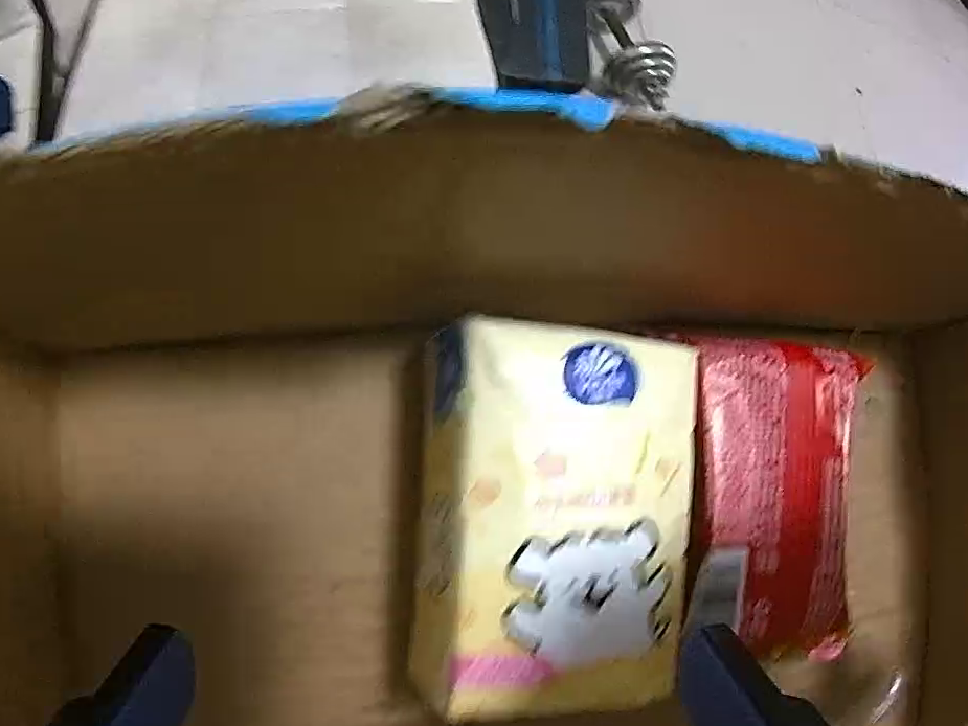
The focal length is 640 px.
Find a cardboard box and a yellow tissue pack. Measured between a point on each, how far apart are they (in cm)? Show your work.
Cardboard box: pixel (89, 393), depth ~ 15.3 cm
Yellow tissue pack: pixel (560, 440), depth ~ 13.0 cm
Gap in the image plane ~ 12.0 cm
Depth gap = 15.3 - 13.0 = 2.3 cm
Distance = sqrt(gap in the image plane**2 + depth gap**2) = sqrt(12.0**2 + 2.3**2) = 12.2 cm
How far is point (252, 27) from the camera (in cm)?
45.9
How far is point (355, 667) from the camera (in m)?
0.158
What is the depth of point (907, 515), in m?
0.185
